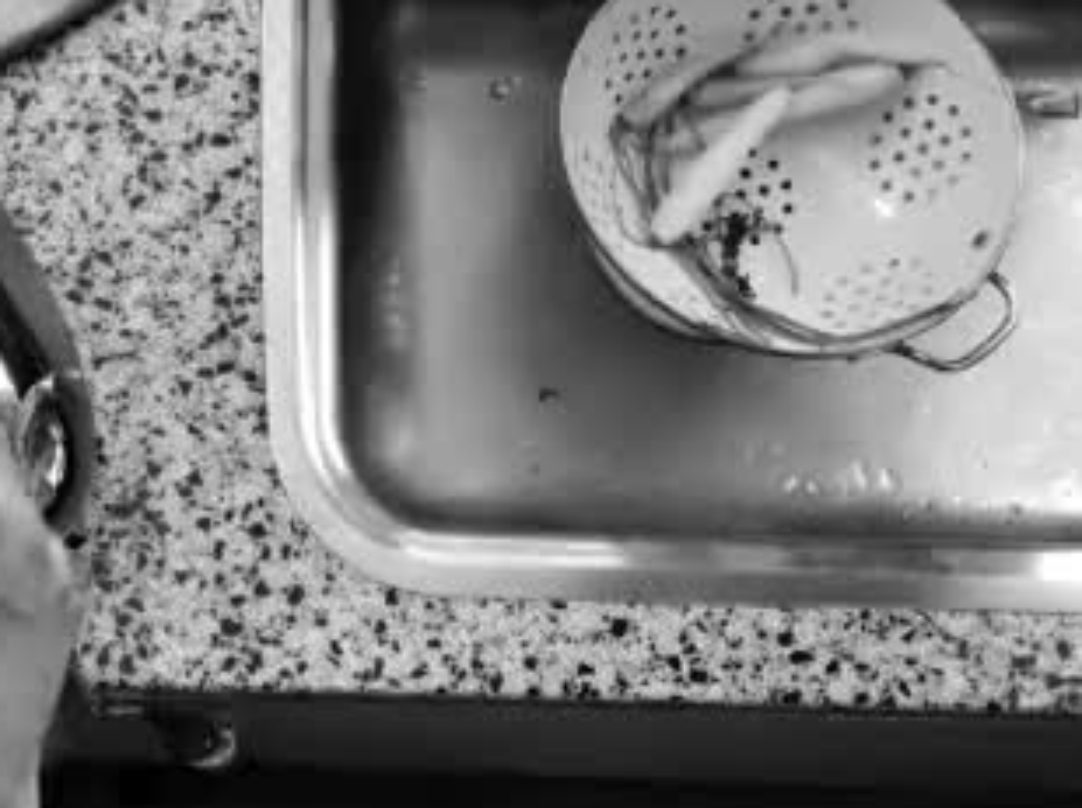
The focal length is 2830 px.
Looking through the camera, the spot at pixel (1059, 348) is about 1.4 meters away.
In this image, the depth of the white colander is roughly 1.4 meters.
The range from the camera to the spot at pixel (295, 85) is 1.3 meters.
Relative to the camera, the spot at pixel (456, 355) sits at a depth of 1.4 meters.
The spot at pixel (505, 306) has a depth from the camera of 1.4 meters.
